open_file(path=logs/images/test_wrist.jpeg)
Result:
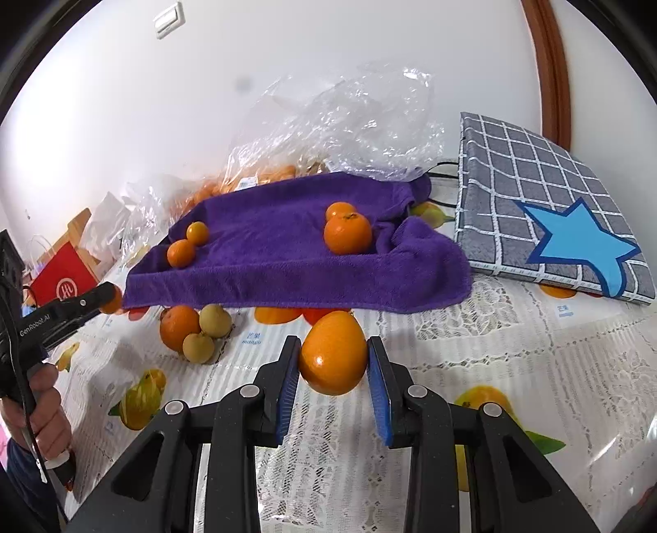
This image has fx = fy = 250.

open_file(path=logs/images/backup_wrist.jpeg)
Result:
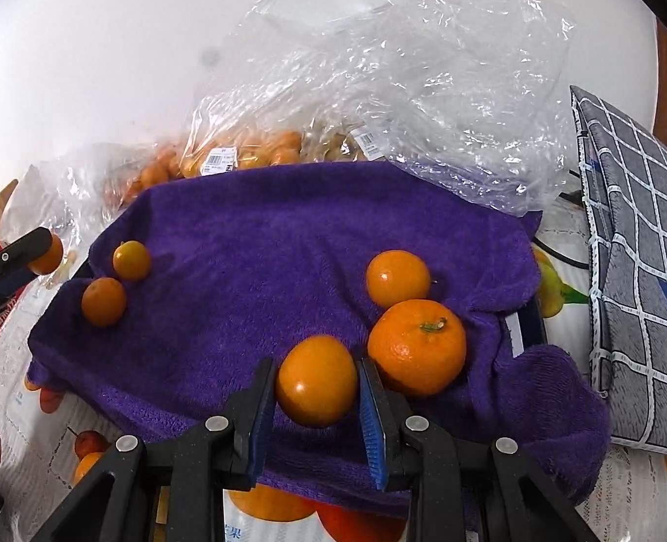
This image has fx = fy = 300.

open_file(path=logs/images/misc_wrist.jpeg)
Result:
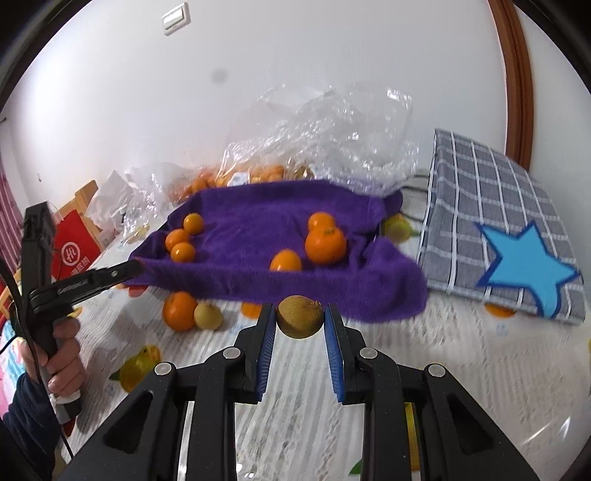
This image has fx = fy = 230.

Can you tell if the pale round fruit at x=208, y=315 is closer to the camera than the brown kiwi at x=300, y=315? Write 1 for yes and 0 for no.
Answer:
0
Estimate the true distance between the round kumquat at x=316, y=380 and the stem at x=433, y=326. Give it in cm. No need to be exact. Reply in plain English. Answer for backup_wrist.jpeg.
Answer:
The distance from the round kumquat at x=316, y=380 to the stem at x=433, y=326 is 5 cm.
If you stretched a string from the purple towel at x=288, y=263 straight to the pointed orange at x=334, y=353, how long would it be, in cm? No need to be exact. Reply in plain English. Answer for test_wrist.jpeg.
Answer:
The Euclidean distance from the purple towel at x=288, y=263 to the pointed orange at x=334, y=353 measures 10 cm.
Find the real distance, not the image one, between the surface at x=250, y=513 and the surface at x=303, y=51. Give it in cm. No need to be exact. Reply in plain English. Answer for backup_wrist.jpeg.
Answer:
Between the surface at x=250, y=513 and the surface at x=303, y=51, the distance is 40 cm.
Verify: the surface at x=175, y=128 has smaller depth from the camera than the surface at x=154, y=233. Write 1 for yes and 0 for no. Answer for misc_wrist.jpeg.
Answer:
0
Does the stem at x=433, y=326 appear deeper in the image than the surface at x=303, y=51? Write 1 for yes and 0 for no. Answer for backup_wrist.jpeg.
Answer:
0
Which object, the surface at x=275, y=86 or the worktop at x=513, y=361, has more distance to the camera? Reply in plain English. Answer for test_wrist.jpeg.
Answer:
From the camera's viewpoint, the farther of the surface at x=275, y=86 and the worktop at x=513, y=361 is the surface at x=275, y=86.
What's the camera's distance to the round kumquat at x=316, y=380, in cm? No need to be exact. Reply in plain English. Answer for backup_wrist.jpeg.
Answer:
From the lens, the round kumquat at x=316, y=380 is about 10 cm away.
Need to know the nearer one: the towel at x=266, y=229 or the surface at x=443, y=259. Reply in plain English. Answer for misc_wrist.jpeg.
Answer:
In the depth comparison of the towel at x=266, y=229 and the surface at x=443, y=259, the closer one is the surface at x=443, y=259.
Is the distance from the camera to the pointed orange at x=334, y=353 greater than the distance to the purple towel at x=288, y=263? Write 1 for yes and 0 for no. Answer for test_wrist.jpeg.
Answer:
0
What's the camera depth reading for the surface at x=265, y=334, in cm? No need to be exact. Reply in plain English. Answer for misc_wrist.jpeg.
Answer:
The distance between the camera and the surface at x=265, y=334 comes out to 9 cm.
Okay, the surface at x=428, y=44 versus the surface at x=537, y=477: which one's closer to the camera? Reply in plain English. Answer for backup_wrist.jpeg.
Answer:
Of the surface at x=428, y=44 and the surface at x=537, y=477, the lower depth value goes to the surface at x=537, y=477.
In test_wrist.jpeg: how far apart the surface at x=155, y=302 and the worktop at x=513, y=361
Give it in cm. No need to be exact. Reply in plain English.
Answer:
The Euclidean distance from the surface at x=155, y=302 to the worktop at x=513, y=361 measures 35 cm.
